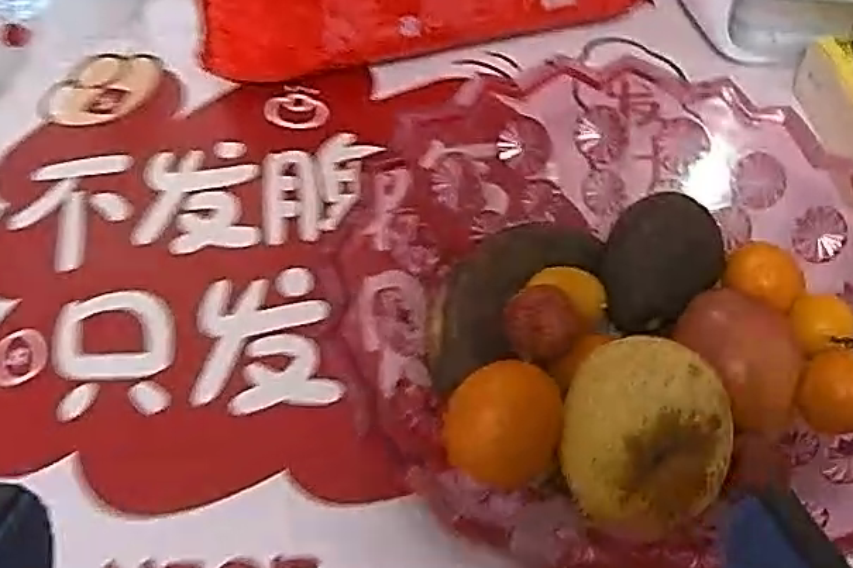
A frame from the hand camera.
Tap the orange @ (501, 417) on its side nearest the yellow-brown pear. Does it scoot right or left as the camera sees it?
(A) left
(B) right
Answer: A
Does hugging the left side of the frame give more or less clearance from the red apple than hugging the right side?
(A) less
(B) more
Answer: B
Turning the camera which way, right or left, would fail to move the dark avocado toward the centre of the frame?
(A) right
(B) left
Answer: B
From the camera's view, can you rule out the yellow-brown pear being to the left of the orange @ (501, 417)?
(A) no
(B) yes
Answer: B
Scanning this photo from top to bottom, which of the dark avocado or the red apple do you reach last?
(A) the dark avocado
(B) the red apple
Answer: B
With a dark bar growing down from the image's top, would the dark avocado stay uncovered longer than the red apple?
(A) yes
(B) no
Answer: B
